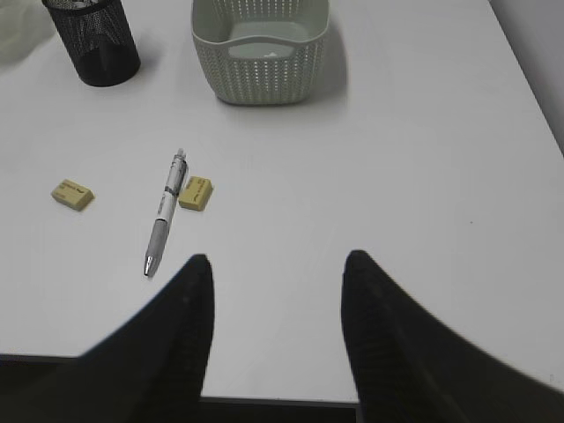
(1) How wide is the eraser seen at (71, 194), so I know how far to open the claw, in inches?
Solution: 0.9 in
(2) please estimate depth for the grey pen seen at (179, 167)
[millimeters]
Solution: 431 mm
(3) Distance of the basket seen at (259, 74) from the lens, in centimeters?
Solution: 45.1 cm
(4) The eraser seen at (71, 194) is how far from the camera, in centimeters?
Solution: 41.0 cm
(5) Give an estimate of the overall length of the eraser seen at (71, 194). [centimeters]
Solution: 3.4 cm
